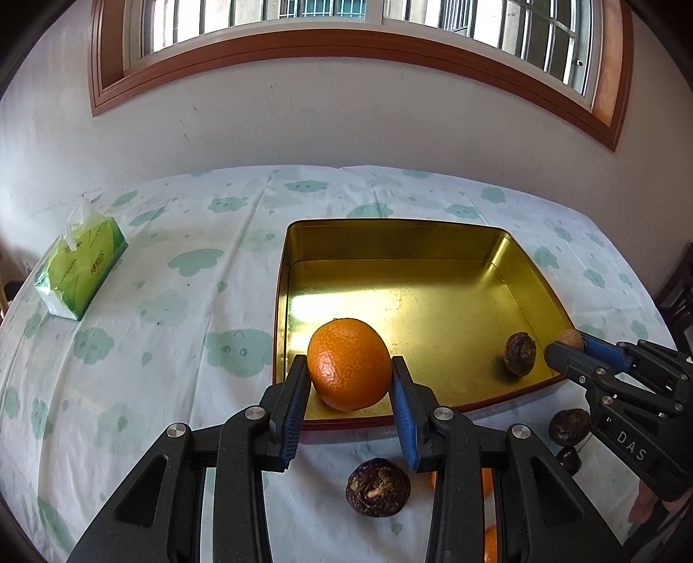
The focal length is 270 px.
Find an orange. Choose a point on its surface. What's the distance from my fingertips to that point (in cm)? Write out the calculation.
Where the fingertips would meet: pixel (347, 362), depth ≈ 13.1 cm
Orange: pixel (350, 370), depth ≈ 9.8 cm
Forward = object depth - fingertip depth = 9.8 - 13.1 = -3.3 cm
Right of the fingertips ≈ 0.1 cm
Down from the fingertips ≈ -0.5 cm
Straight-line distance = √(forward² + right² + down²) = √((-3.3)² + 0.1² + (-0.5)²) = 3.3 cm
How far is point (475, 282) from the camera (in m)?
0.266
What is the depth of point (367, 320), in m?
0.224
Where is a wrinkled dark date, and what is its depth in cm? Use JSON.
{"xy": [379, 487], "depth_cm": 11.4}
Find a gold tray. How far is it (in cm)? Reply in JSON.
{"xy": [444, 292], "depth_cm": 25.2}
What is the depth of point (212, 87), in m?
0.401
